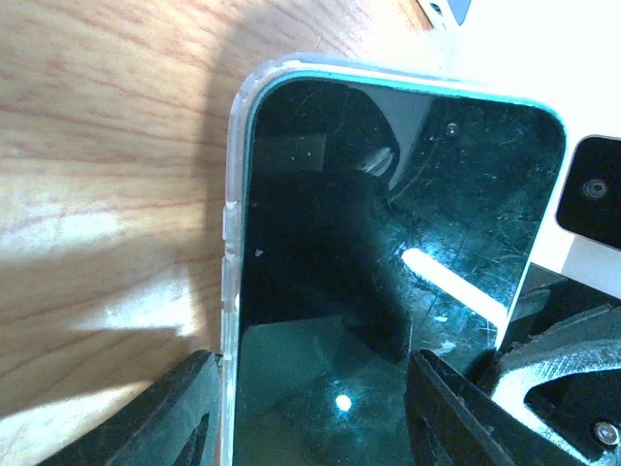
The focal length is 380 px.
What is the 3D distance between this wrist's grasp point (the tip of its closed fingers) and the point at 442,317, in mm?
40

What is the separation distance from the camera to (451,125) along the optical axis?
0.283 ft

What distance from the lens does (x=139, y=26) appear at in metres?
0.060

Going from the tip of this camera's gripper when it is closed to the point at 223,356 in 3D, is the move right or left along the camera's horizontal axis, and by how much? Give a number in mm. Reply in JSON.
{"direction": "left", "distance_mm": 22}

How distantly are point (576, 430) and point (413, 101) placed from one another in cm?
13.3

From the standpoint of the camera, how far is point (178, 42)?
0.067 m

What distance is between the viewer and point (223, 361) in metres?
0.094

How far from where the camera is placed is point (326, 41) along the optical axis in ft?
0.346

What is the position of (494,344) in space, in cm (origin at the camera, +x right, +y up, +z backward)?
(5.8, -3.4, -11.6)

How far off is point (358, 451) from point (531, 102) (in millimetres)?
108

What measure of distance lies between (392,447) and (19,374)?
0.103 metres

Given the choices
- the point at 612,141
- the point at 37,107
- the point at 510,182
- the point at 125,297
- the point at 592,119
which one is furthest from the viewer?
the point at 592,119

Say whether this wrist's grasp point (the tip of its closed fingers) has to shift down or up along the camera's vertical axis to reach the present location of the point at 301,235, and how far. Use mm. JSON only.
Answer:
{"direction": "up", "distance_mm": 35}

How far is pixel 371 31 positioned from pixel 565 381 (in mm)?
142

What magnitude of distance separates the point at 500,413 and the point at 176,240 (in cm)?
6.7

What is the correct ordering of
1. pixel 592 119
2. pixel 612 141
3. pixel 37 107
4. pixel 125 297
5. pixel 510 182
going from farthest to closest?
pixel 592 119 → pixel 612 141 → pixel 510 182 → pixel 125 297 → pixel 37 107

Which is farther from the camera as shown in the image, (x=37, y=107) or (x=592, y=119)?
(x=592, y=119)

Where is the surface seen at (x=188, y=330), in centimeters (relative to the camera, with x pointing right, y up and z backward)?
(-2.8, -2.3, -9.0)

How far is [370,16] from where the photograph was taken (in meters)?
0.122

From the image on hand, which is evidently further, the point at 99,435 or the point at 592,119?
the point at 592,119

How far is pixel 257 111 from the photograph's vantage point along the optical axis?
0.237ft

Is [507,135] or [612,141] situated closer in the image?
[507,135]

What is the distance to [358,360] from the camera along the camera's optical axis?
0.332ft

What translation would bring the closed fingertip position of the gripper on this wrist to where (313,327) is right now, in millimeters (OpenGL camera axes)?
(0, 12, 2)

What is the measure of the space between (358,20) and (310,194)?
69mm

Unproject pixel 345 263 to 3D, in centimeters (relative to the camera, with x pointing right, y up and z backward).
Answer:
(0.9, -0.7, -9.1)

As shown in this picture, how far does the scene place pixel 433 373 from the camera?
77mm
